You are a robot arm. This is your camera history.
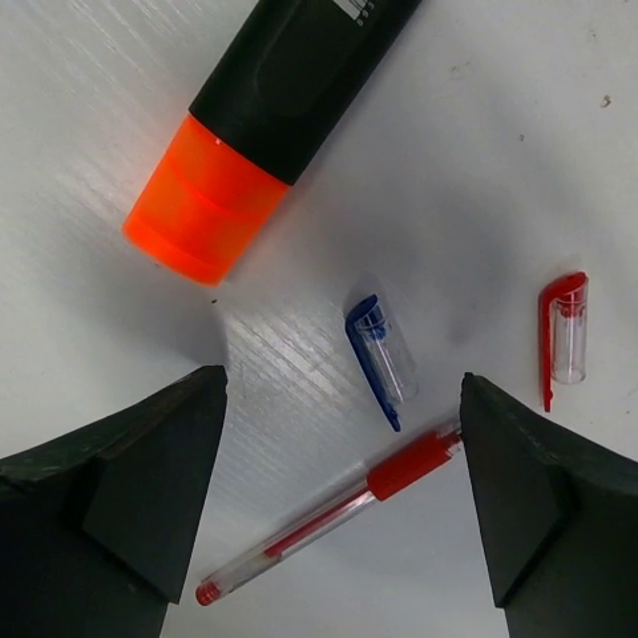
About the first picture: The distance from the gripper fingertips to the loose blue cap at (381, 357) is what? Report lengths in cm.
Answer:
1.7 centimetres.
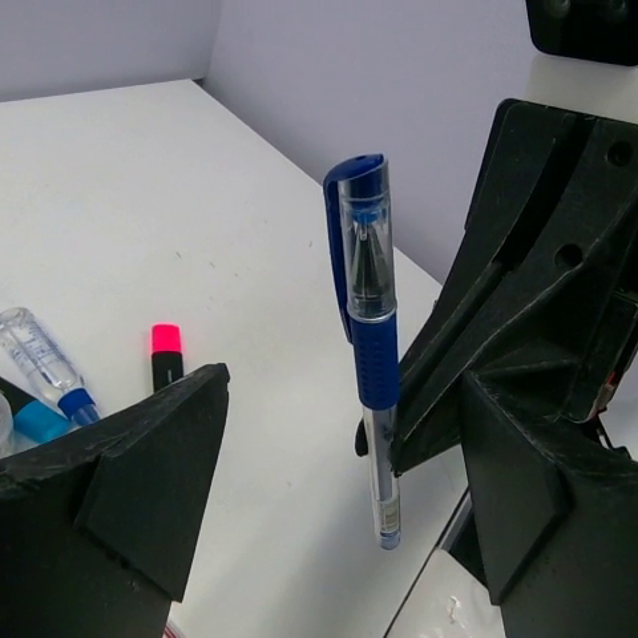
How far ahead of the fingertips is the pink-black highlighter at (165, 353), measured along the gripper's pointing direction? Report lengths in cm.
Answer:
19.4 centimetres.
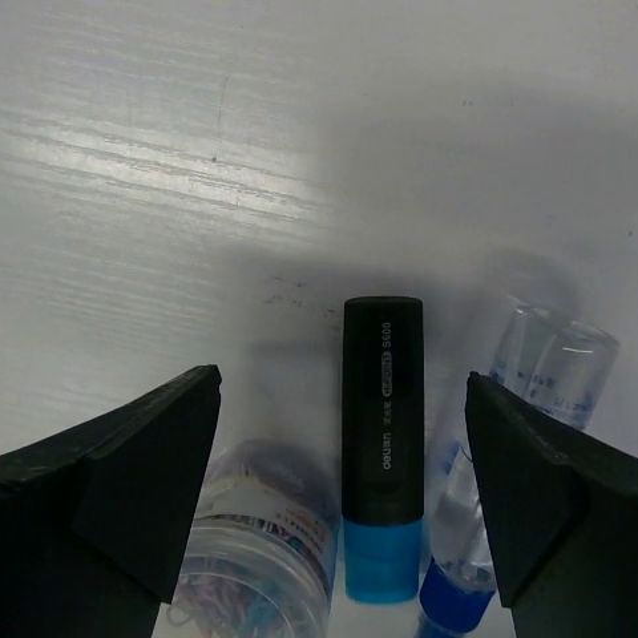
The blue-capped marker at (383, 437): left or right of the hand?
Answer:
Right.
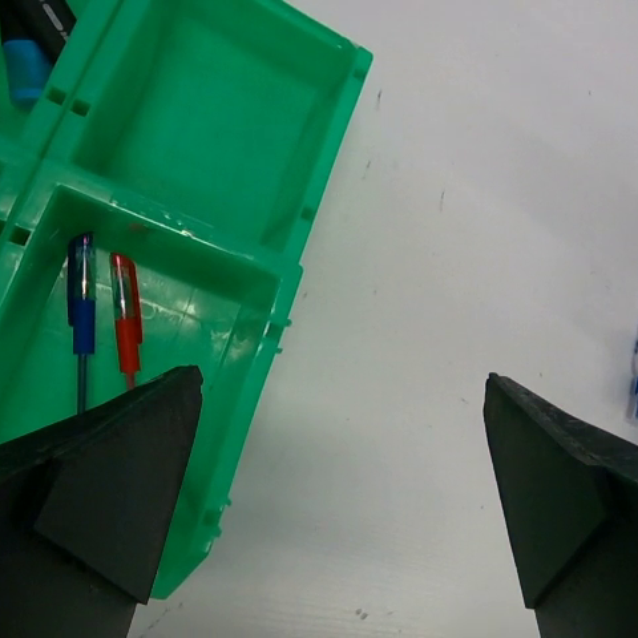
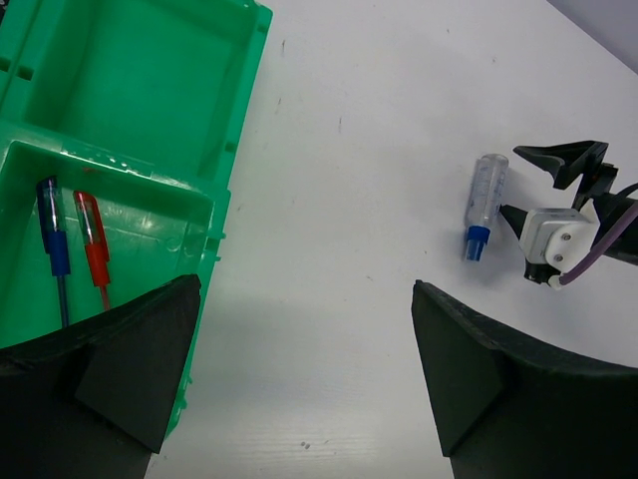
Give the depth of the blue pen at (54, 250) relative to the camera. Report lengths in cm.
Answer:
25.2 centimetres.
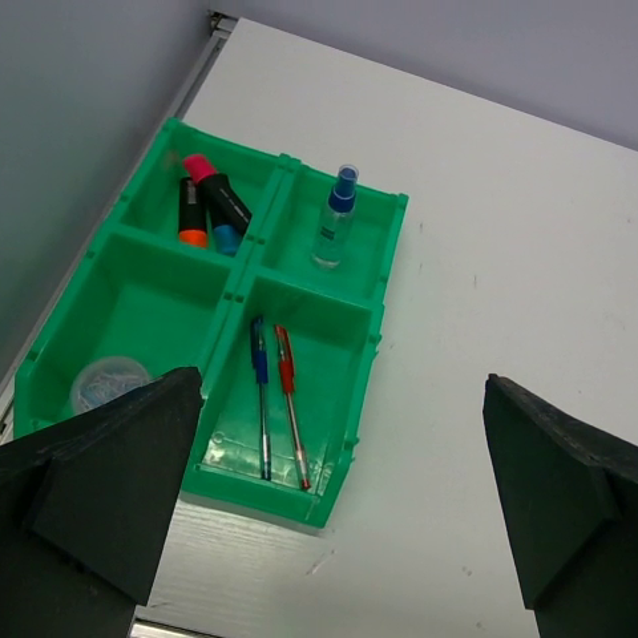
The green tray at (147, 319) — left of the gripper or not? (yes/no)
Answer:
Yes.
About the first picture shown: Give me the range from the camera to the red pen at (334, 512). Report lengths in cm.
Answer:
18.7 centimetres.
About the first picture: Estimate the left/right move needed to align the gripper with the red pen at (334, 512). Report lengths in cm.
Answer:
0.3 centimetres to the left.
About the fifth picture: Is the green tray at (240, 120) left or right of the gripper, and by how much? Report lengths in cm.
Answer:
4.6 centimetres to the left.
